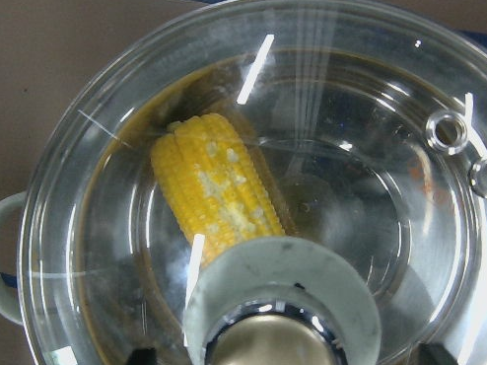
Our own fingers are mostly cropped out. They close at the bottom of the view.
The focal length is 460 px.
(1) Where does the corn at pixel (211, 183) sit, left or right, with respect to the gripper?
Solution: left
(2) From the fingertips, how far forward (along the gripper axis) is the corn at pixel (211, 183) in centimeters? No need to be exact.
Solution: 8 cm
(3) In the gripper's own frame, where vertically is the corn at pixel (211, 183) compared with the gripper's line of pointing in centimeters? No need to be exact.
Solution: up: 5 cm
